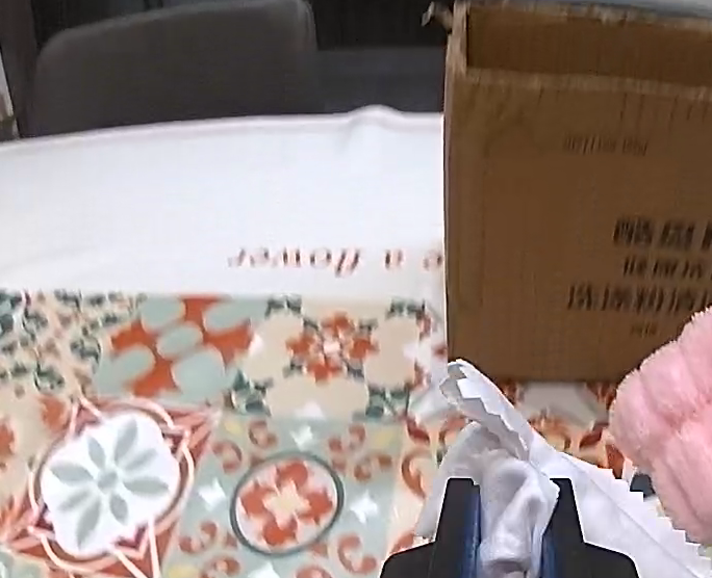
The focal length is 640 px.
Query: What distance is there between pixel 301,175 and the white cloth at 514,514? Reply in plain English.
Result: About 0.433 m, straight-line.
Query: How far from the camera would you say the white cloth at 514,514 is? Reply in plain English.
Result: Somewhere near 0.111 m.
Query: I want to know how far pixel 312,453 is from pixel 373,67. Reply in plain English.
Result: 3.025 m
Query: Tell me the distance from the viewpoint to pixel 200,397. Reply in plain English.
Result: Estimated at 0.318 m.
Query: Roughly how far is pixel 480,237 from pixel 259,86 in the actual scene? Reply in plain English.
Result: Looks like 0.484 m.
